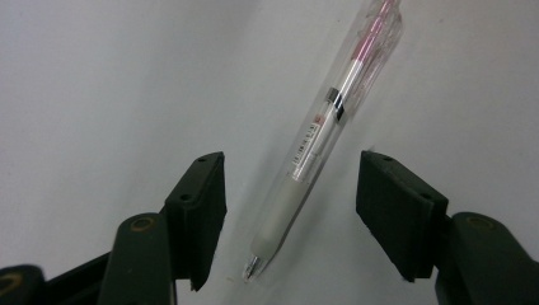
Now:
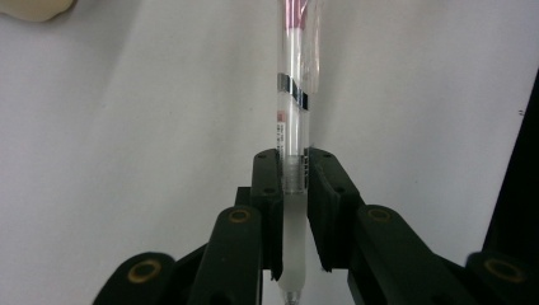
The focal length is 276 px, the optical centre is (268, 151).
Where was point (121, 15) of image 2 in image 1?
out of view
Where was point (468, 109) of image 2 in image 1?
out of view
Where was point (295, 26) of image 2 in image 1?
moved
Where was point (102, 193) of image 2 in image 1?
[248, 109]
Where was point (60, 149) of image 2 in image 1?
[206, 56]
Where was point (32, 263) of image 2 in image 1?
[171, 176]
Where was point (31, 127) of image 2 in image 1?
[177, 31]
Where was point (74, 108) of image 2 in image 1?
[224, 11]
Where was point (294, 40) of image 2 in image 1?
moved
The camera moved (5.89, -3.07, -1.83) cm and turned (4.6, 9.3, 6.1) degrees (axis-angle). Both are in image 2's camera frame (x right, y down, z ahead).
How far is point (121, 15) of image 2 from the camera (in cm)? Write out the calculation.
Match in image 1: out of view, so can't triangulate
Depth ~ 15.8 cm
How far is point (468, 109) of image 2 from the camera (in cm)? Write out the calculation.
Match in image 1: out of view, so can't triangulate
Depth ~ 15.1 cm
